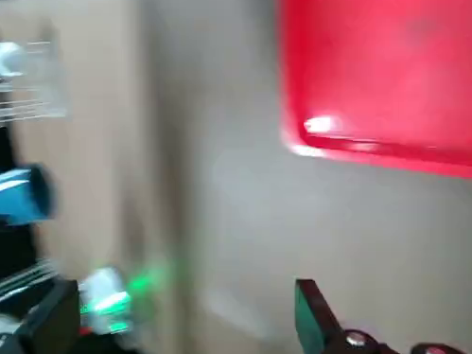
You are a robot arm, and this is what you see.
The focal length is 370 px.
For alignment with the red tray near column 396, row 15, what lateral step should the arm take? Reply in plain English.
Answer: In the left-right direction, the red tray is displaced from the claw by 22.6 centimetres to the right.
by how far is the red tray above or below the gripper axis in the wrist cam image
Reply in plain English.
Answer: In the eye-in-hand camera, the up/down gap between the gripper's aim and the red tray is 18.4 centimetres up.
How much more forward travel do the fingers need to be level with the red tray? Reply in plain English.
Answer: The fingertips would come level with the red tray after a forward move of 29.5 centimetres.
